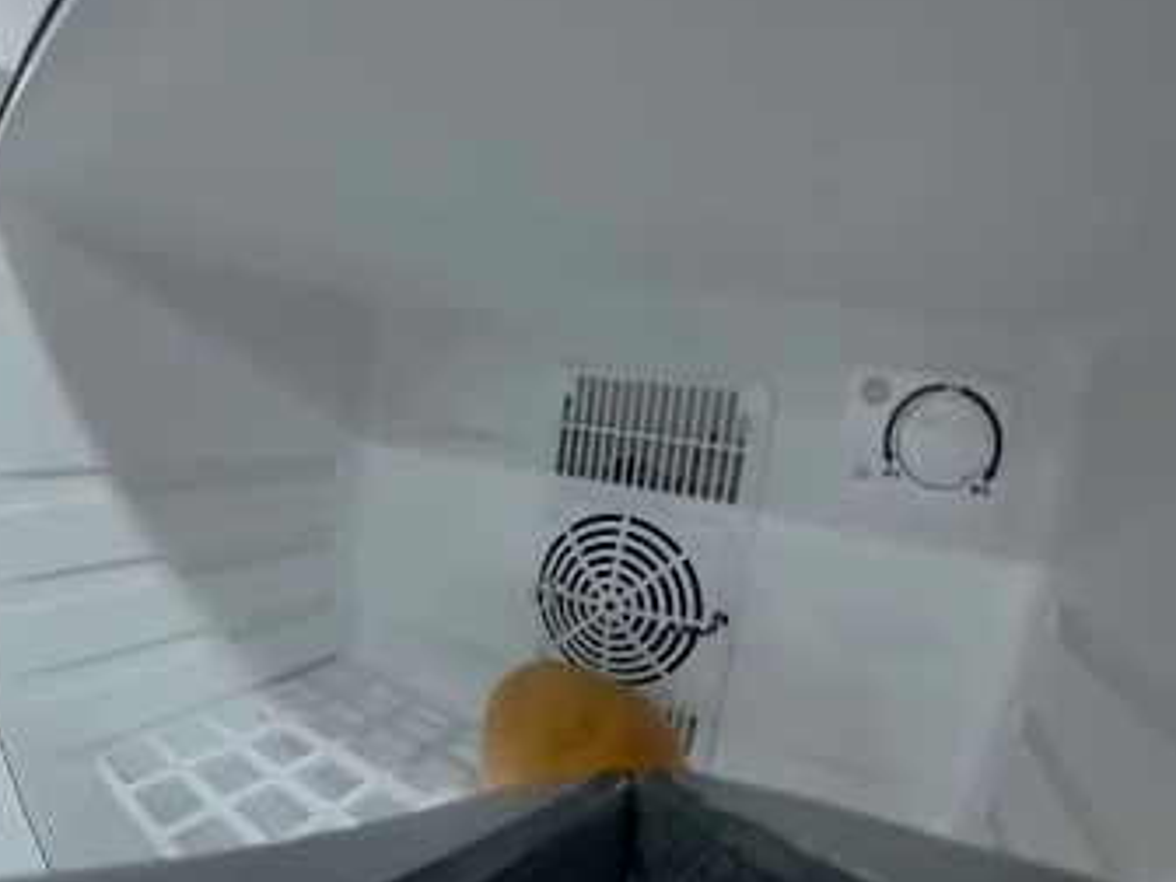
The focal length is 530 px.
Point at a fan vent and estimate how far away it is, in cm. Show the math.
Position in the image: (624, 593)
Endpoints: (556, 535), (685, 664)
Size in the image = sqrt((685 - 556)^2 + (664 - 535)^2) = 182 px
Actual size ≈ 8.4 cm
Distance from the camera = focal length * actual size / size in the image = 530 * 8.4 / 182 = 24.5 cm
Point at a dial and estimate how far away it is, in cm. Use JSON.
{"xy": [932, 439], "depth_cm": 18.8}
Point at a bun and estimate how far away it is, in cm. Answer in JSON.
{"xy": [565, 726], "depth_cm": 16.3}
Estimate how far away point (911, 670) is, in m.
0.199
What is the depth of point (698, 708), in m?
0.235
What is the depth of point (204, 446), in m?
0.210
